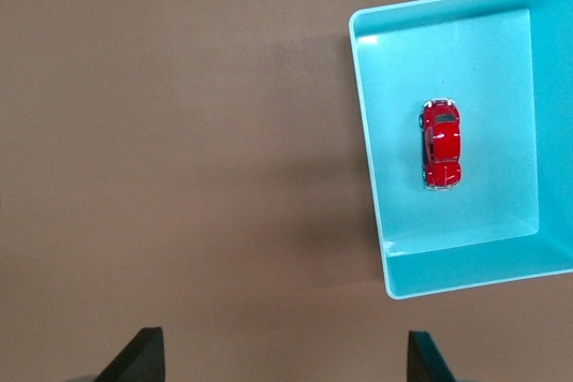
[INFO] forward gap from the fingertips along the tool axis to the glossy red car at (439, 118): 34.7cm.
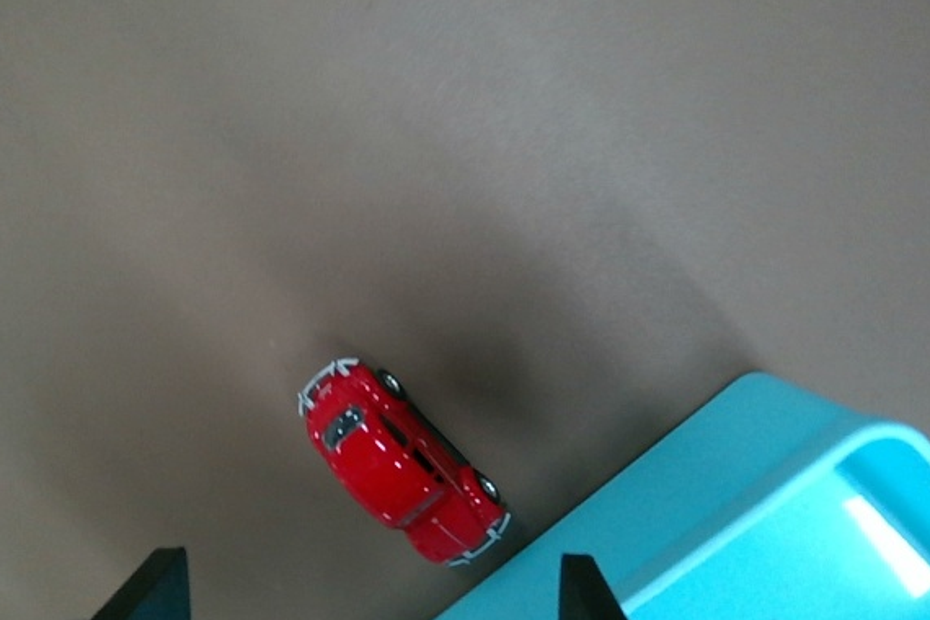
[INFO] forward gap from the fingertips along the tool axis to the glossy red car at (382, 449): 11.0cm.
